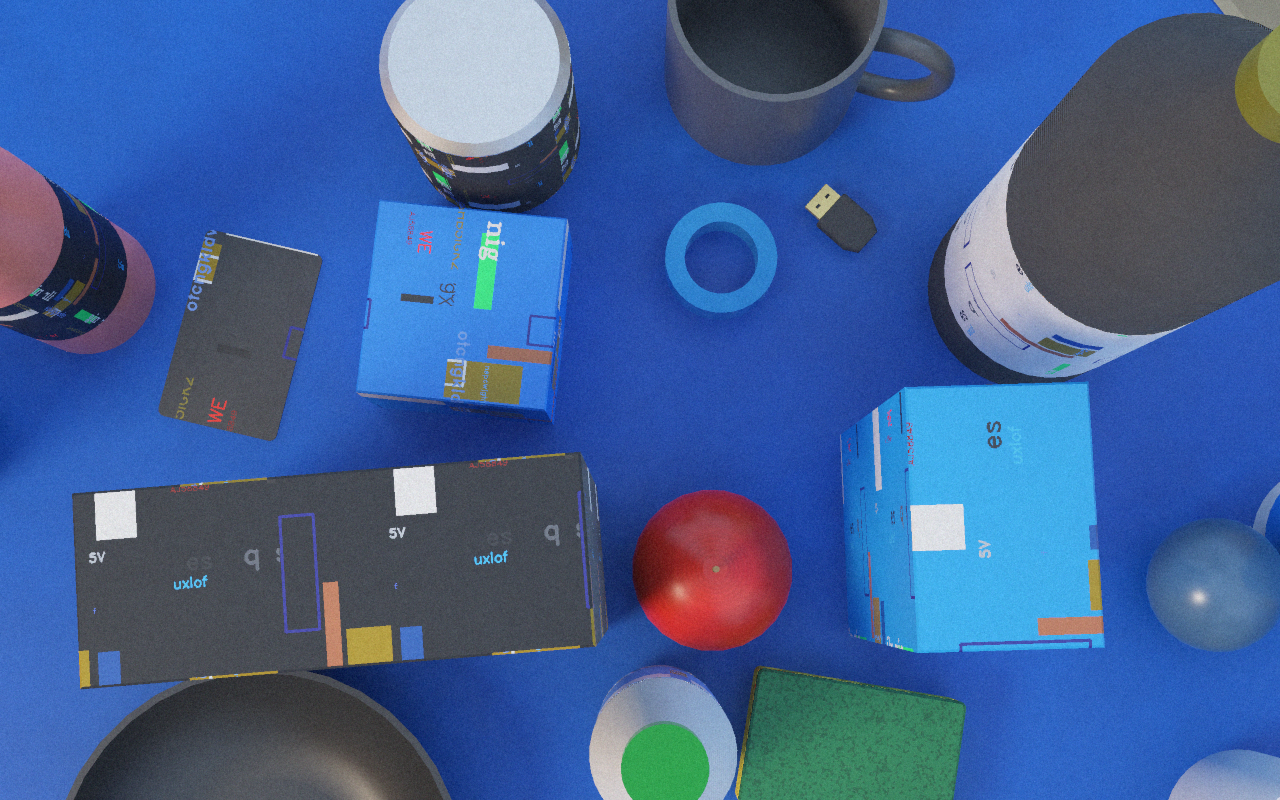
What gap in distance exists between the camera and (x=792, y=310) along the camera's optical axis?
0.718 metres

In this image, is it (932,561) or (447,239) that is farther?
(447,239)

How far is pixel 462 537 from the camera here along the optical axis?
51.0 centimetres

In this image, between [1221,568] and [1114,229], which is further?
[1221,568]

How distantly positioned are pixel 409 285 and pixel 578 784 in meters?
0.226

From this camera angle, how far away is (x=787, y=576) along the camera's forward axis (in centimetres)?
66.1

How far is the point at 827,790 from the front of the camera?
66.7cm

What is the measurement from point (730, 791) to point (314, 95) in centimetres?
36.1

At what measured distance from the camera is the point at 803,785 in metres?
0.668

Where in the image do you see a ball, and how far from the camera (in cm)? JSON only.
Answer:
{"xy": [1215, 584], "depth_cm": 65.0}

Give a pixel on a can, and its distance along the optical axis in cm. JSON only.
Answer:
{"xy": [484, 98], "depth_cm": 61.6}

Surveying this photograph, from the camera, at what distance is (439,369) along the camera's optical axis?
65.5 cm

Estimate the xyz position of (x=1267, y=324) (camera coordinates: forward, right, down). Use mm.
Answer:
(717, 279, -34)

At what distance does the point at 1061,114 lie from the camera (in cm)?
50.1

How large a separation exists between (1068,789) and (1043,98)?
0.306 meters

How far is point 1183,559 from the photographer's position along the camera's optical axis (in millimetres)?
660

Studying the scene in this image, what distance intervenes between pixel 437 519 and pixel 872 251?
0.289 metres

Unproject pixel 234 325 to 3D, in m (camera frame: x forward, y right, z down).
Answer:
(0.717, -0.180, -0.033)

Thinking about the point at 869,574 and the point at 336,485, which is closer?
the point at 336,485
